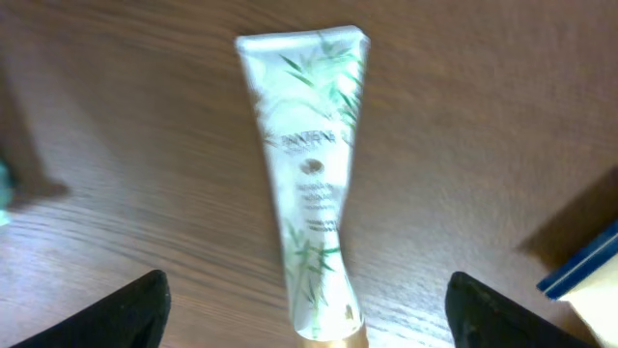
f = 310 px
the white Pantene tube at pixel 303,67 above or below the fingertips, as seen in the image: Above.
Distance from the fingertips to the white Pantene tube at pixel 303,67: 15 centimeters.
